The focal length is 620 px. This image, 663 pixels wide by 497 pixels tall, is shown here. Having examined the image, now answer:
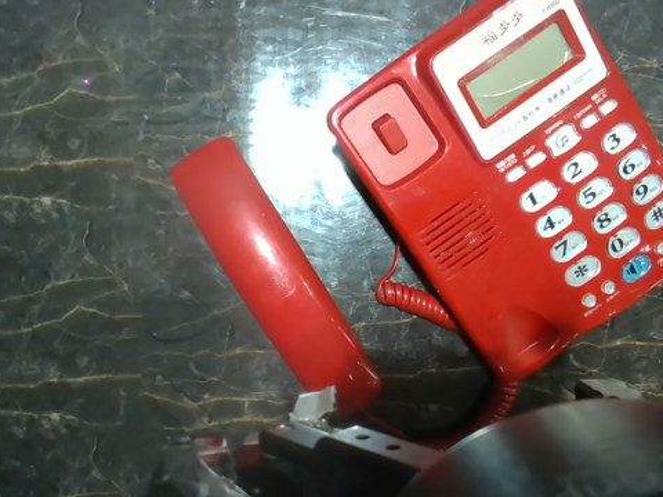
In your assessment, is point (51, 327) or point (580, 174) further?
point (51, 327)

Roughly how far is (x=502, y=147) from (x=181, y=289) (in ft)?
0.75

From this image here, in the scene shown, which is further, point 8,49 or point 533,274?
point 8,49

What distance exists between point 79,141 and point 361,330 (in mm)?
230

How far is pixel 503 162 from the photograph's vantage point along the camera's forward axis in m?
0.37

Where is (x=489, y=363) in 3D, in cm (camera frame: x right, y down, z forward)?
(10.0, 7.3, 39.3)

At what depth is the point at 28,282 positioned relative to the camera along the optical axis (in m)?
0.43

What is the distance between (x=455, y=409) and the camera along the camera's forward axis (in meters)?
0.43

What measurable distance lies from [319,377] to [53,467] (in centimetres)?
19.9

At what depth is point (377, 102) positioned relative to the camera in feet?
1.20

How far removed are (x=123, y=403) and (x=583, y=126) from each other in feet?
1.14

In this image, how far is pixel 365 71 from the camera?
423 millimetres

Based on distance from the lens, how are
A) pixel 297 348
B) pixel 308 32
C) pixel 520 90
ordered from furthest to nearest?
1. pixel 308 32
2. pixel 297 348
3. pixel 520 90

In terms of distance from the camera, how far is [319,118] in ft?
1.39

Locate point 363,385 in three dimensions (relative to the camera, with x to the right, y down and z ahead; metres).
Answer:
(0.021, 0.088, 0.399)

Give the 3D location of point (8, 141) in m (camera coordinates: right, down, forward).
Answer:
(-0.218, -0.072, 0.430)

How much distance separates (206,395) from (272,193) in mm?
145

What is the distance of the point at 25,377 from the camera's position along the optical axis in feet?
1.42

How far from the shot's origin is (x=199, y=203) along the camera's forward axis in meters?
0.39

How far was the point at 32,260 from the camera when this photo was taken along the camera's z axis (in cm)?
43.1

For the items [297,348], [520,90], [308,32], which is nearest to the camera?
[520,90]

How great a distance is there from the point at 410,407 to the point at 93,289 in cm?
23.1

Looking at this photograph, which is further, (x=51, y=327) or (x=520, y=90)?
(x=51, y=327)
